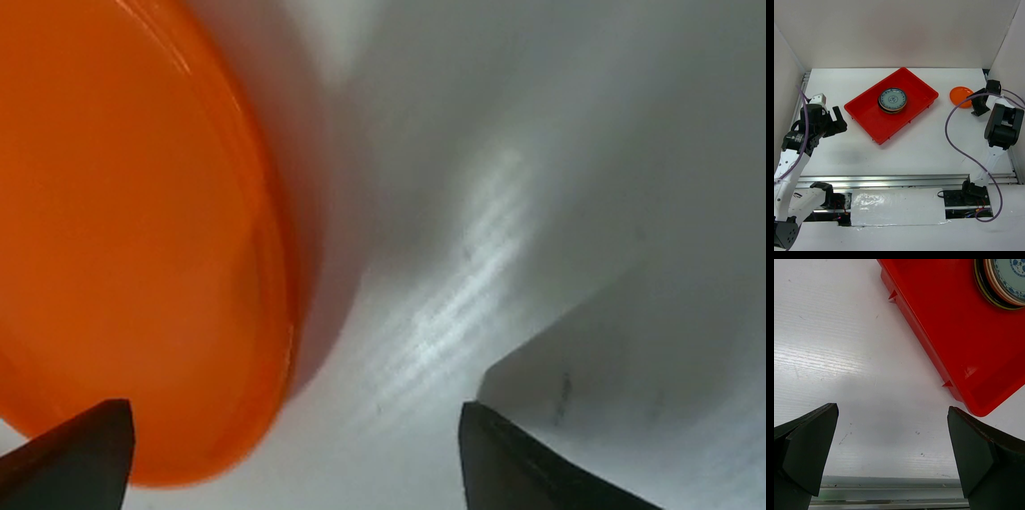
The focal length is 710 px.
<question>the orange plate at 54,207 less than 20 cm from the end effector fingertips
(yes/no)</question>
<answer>Yes.</answer>
